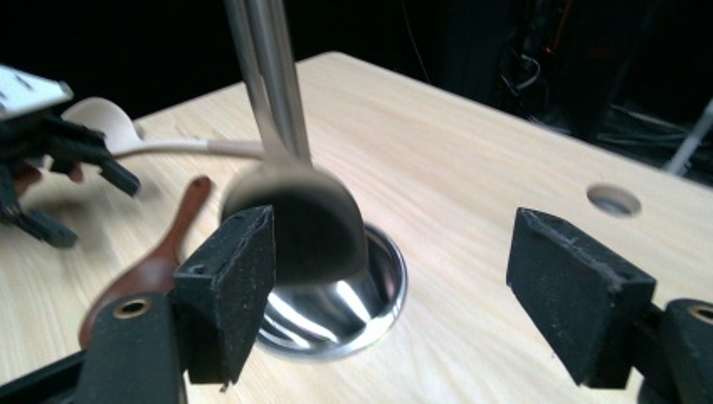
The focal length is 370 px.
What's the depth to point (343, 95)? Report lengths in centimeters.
It's 57 cm away.
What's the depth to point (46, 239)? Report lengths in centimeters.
It's 30 cm away.
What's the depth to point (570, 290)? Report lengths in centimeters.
It's 7 cm away.
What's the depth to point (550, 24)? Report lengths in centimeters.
It's 158 cm away.
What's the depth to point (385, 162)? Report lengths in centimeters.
It's 44 cm away.
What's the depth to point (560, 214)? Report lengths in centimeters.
It's 36 cm away.
